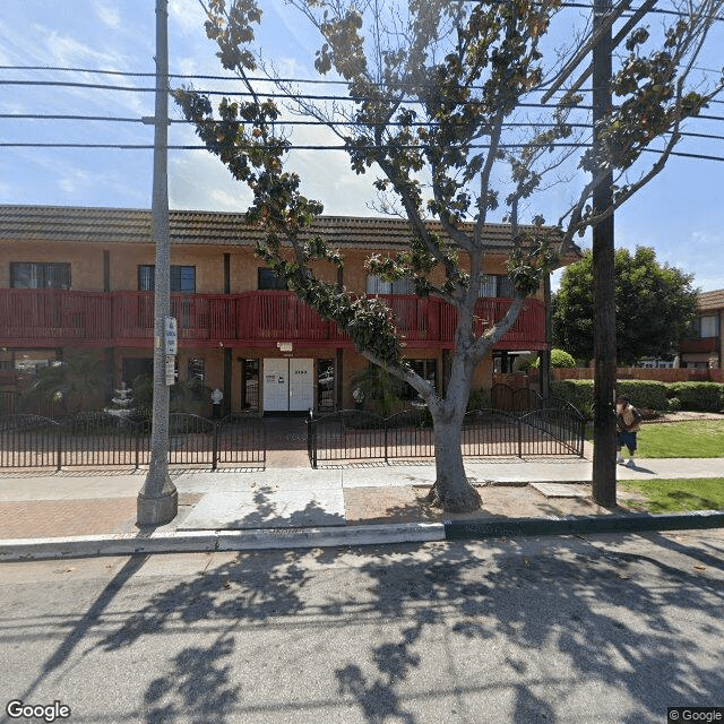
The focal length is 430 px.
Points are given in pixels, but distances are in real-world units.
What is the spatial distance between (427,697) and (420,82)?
7620 mm

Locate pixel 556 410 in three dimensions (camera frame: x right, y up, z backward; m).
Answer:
(4.50, -1.12, -9.93)

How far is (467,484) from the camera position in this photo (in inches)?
266

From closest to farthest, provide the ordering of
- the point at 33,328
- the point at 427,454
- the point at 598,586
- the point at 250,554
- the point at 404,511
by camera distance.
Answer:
the point at 598,586
the point at 250,554
the point at 404,511
the point at 427,454
the point at 33,328

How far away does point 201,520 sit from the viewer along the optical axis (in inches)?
239

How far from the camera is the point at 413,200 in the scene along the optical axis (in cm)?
714

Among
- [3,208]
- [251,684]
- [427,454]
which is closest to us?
[251,684]

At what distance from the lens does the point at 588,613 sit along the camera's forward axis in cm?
395

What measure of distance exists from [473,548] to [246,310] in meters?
10.3

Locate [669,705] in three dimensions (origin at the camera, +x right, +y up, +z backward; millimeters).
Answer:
(2040, -2280, -2844)

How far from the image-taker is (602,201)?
6.86 metres

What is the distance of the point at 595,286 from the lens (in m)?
6.93

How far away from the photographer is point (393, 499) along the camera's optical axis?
7.04 metres

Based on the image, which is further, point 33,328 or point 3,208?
point 3,208

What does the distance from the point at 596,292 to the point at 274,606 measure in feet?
20.8

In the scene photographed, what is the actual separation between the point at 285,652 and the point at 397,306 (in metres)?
11.3

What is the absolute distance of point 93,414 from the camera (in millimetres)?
13039

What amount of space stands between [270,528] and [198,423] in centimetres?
747

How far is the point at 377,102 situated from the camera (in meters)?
6.77

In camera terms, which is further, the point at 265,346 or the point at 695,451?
the point at 265,346

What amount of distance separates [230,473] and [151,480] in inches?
99.8

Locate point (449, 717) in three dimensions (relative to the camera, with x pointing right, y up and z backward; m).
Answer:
(0.56, -2.29, -2.75)

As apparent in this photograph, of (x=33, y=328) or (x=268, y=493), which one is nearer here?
(x=268, y=493)
